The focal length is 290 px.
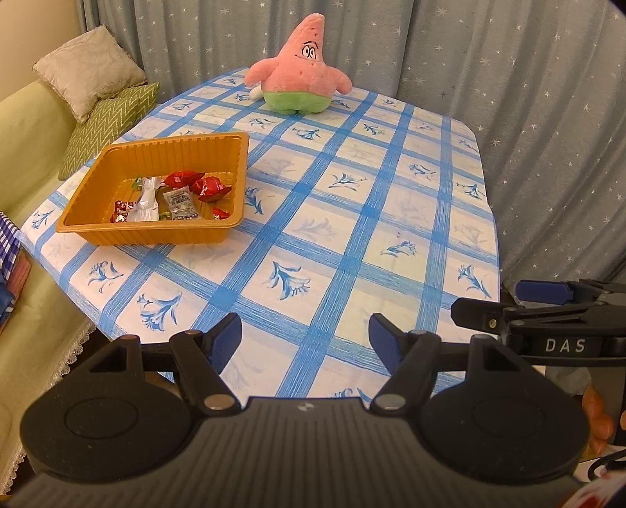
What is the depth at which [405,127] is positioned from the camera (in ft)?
2.152

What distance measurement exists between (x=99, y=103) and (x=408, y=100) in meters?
1.214

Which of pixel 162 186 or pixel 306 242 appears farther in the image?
pixel 162 186

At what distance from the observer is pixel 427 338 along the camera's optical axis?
93 millimetres

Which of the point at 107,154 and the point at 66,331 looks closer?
the point at 107,154

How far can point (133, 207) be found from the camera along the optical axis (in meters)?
0.372

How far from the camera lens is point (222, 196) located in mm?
434

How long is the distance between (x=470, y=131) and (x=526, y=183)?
1.197ft

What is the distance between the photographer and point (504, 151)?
0.801m

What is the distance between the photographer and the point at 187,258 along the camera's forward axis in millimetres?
364

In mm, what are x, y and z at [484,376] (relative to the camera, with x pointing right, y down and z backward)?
(48, 35, -62)

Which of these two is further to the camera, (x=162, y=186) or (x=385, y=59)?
(x=385, y=59)

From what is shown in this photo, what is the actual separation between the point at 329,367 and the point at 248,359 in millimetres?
86

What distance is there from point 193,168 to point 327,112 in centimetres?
36.7

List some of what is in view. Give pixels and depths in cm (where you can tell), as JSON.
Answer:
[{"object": "green-covered sofa", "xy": [24, 149]}, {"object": "orange plastic tray", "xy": [117, 231], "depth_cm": 32.4}, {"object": "pink star plush toy", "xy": [299, 74], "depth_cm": 54.0}, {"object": "blue checked cloth", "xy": [352, 203], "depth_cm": 45.8}]

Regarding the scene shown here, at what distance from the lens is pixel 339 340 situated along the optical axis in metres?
0.311

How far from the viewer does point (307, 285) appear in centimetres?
35.5

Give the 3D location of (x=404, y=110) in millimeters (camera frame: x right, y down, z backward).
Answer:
(284, -397, -740)
